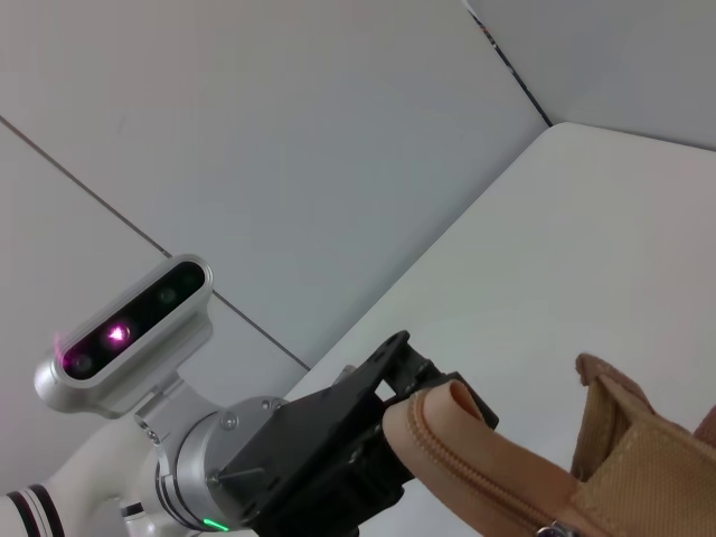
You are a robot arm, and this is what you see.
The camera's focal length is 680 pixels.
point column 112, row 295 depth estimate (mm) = 676
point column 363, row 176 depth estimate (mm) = 722
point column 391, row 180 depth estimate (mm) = 735
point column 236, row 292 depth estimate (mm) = 721
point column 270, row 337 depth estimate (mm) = 755
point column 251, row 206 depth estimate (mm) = 692
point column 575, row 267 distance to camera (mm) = 581
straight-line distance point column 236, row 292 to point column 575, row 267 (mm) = 347
